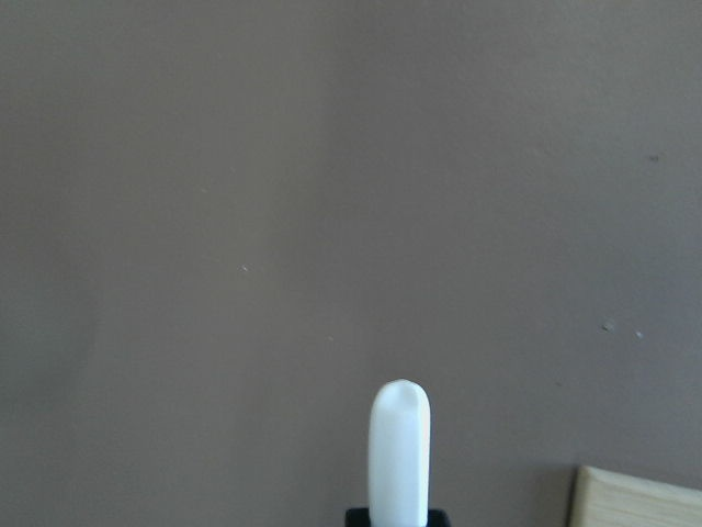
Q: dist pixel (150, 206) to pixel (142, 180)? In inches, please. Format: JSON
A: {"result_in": 0.7}
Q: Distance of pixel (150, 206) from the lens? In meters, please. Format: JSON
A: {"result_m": 0.327}
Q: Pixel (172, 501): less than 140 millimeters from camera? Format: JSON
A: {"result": false}
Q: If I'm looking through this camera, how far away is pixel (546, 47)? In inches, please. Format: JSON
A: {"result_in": 11.4}
